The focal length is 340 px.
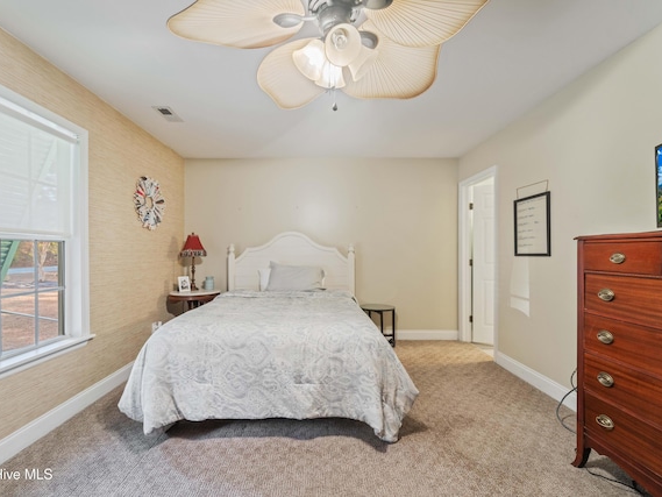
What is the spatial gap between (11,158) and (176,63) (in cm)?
113

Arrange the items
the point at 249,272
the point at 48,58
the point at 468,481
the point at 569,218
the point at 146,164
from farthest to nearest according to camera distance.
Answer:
the point at 249,272
the point at 146,164
the point at 569,218
the point at 48,58
the point at 468,481

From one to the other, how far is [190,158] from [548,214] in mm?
4040

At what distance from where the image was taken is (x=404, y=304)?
4.48 m

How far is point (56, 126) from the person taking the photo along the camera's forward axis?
2233 millimetres

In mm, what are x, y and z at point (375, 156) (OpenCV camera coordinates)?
(558, -1178, 4353)

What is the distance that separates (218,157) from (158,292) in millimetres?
1835

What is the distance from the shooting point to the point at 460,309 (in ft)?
14.6

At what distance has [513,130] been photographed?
324 centimetres

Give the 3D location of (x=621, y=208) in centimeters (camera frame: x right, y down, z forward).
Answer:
(179, -24, 216)

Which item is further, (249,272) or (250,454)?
(249,272)

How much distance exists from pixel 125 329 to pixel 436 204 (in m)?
3.81

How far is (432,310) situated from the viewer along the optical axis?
14.7 ft

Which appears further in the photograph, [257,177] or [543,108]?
[257,177]

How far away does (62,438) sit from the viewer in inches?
79.4

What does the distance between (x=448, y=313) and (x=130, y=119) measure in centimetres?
421

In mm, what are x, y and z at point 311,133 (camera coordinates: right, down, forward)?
(-209, -1178, 3448)

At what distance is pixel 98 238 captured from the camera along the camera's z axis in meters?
2.63

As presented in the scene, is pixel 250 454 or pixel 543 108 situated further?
pixel 543 108

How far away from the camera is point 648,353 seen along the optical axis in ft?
4.75

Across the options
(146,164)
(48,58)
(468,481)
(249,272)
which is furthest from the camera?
(249,272)

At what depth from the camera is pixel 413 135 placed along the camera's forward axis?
3582 millimetres

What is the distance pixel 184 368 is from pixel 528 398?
256cm
